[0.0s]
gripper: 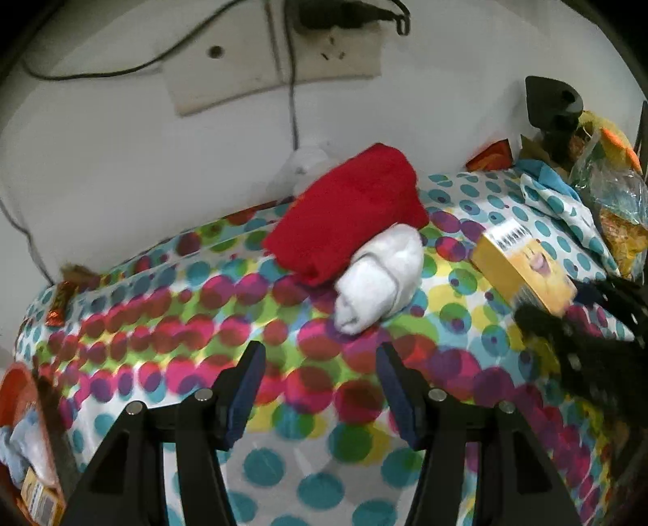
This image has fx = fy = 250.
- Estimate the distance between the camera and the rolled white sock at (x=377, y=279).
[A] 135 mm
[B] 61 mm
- A
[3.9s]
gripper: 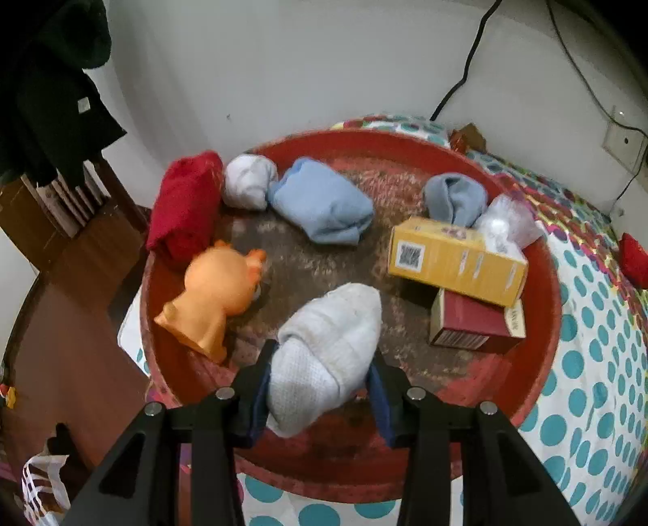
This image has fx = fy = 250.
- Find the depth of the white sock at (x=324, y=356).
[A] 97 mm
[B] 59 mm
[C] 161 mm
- A
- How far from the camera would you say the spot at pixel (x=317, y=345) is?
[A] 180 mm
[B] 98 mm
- B
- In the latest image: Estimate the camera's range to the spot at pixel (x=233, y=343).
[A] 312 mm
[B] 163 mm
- B
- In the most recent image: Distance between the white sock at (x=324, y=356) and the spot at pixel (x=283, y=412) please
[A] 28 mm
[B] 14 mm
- A
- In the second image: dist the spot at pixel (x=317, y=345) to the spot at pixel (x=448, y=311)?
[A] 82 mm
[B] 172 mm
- A
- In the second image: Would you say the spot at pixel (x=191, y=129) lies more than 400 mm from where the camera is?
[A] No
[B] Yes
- B
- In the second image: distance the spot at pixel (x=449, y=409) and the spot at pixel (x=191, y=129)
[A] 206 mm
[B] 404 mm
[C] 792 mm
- C
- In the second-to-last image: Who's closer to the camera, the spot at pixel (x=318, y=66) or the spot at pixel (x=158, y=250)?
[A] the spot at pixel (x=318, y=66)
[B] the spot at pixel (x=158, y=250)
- A
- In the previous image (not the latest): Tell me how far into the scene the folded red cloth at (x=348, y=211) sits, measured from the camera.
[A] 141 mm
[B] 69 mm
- A
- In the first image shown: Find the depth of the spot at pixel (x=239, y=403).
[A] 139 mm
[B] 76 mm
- B
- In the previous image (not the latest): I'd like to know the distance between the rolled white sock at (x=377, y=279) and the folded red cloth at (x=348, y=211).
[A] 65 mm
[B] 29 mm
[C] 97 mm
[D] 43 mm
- D
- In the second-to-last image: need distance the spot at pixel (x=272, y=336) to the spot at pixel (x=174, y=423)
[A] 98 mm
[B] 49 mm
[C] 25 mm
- A
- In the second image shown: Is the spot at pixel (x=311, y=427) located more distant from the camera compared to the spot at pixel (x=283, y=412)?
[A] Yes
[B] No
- A
